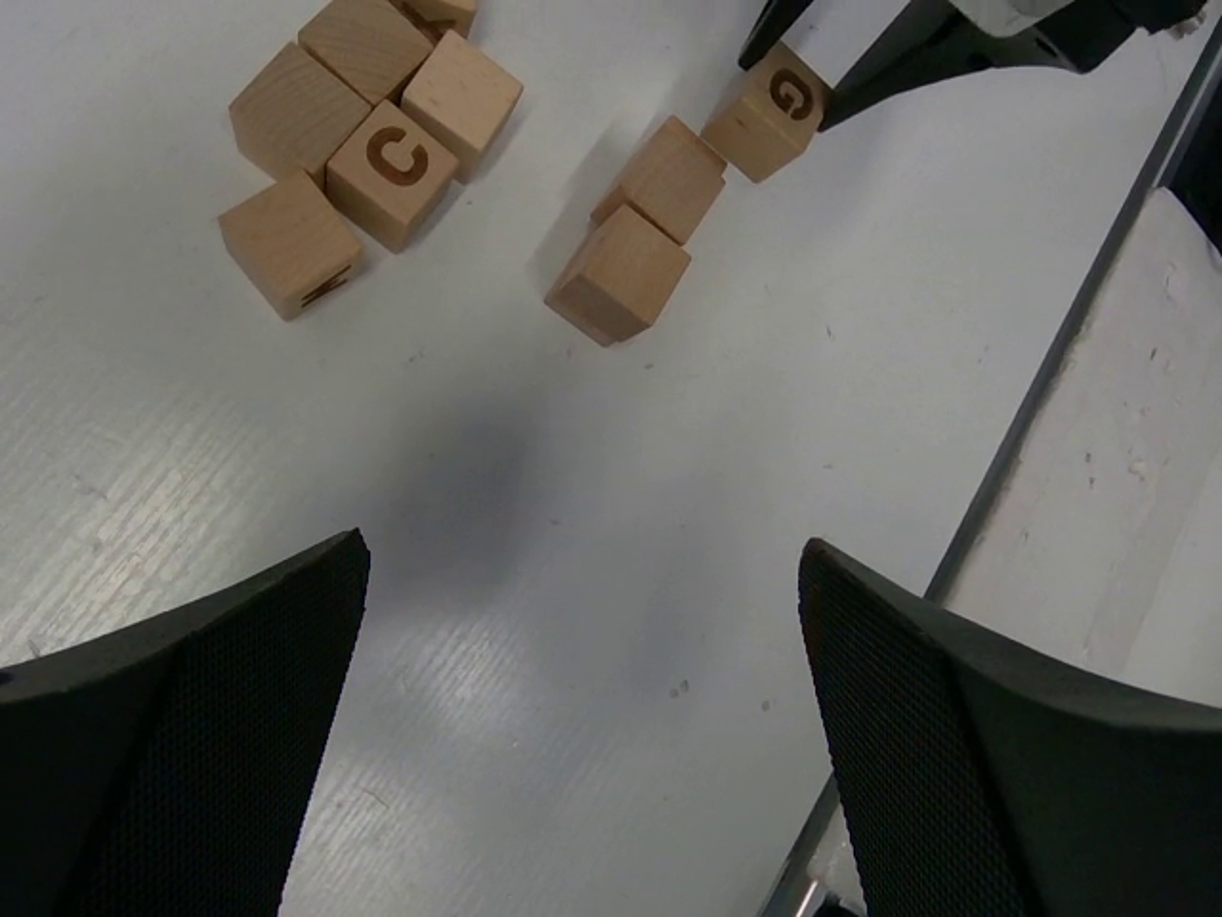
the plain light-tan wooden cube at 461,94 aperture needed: 3 cm
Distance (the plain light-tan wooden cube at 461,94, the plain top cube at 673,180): 7 cm
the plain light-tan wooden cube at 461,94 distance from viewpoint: 24 cm
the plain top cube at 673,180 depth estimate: 25 cm
